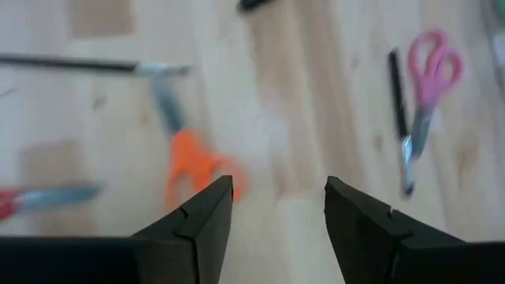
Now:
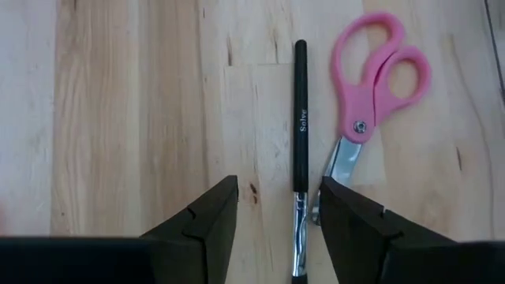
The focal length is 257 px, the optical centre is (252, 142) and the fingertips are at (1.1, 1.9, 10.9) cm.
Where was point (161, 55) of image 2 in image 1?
[316, 67]
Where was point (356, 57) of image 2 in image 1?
[421, 58]
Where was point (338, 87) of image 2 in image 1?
[414, 78]
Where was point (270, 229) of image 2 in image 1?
[389, 161]
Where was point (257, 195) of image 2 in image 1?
[380, 142]
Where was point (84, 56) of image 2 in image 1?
[270, 71]
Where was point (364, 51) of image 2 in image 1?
[425, 54]
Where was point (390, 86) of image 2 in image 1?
[442, 76]
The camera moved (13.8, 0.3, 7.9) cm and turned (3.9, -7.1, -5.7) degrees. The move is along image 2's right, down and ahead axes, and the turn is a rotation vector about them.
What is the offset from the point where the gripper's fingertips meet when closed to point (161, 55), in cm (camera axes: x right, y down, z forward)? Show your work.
Match in image 1: (316, 67)
Lens distortion: small
Without the rotation = (316, 67) rotated by (-3.9, 7.1, 5.7) degrees = (356, 91)
Disparity in x = 356 - 161 = 195 px
Pixels from centre = 356 - 252 = 104 px
Depth = (focal length · move right - pixels from centre · move ahead) / disparity = (257 · 13.8 - 104 · 7.9) / 195 = (3546.6 - 821.6) / 195 = 2725 / 195 = 14.0 cm
Right of the camera = (x - centre x) · depth / focal length = (161 - 252) · 14.0 / 257 = -5.0 cm
Down from the camera = (y - centre y) · depth / focal length = (55 - 142) · 14.0 / 257 = -4.7 cm
Offset = (right, down, depth) - fingertips = (-5.0, -4.7, 14.0) - (1.1, 1.9, 10.9) = (-6.1, -6.6, 3.1) cm
Between the fingers? no
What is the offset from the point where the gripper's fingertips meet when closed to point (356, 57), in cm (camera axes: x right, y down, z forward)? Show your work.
Match in image 1: (421, 58)
Lens distortion: small
Without the rotation = (421, 58) rotated by (-3.9, 7.1, 5.7) degrees = (475, 90)
Disparity in x = 475 - 356 = 119 px
Pixels from centre = 475 - 252 = 223 px
Depth = (focal length · move right - pixels from centre · move ahead) / disparity = (257 · 13.8 - 223 · 7.9) / 119 = (3546.6 - 1761.7) / 119 = 1784.9 / 119 = 15.0 cm
Right of the camera = (x - centre x) · depth / focal length = (356 - 252) · 15.0 / 257 = 6.1 cm
Down from the camera = (y - centre y) · depth / focal length = (57 - 142) · 15.0 / 257 = -5.0 cm
Offset = (right, down, depth) - fingertips = (6.1, -5.0, 15.0) - (1.1, 1.9, 10.9) = (5.0, -6.9, 4.1) cm
Between the fingers? no
